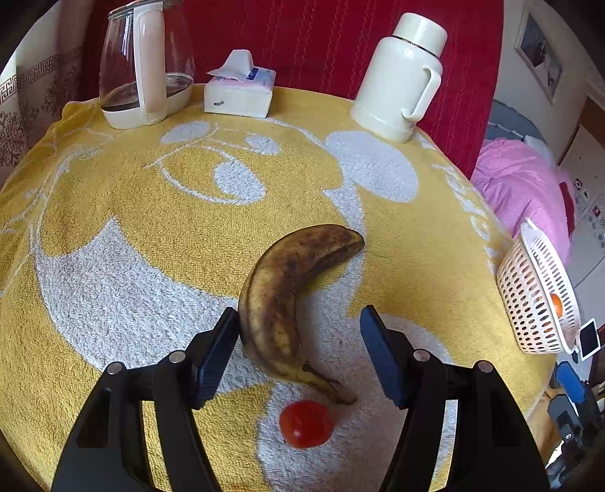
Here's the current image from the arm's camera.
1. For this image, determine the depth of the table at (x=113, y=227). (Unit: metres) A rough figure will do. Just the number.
0.14
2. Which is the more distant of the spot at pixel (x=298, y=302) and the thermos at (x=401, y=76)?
thermos at (x=401, y=76)
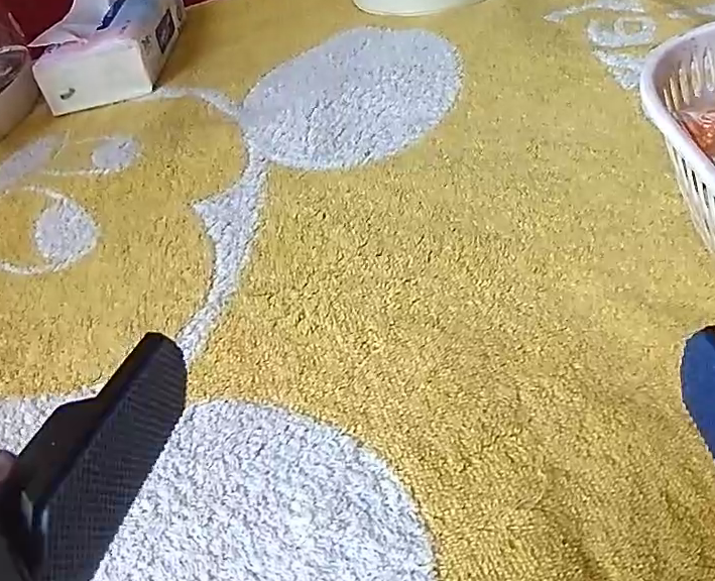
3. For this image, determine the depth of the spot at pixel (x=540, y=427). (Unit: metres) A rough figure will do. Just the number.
0.18
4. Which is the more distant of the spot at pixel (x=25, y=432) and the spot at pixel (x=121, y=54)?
spot at pixel (x=121, y=54)
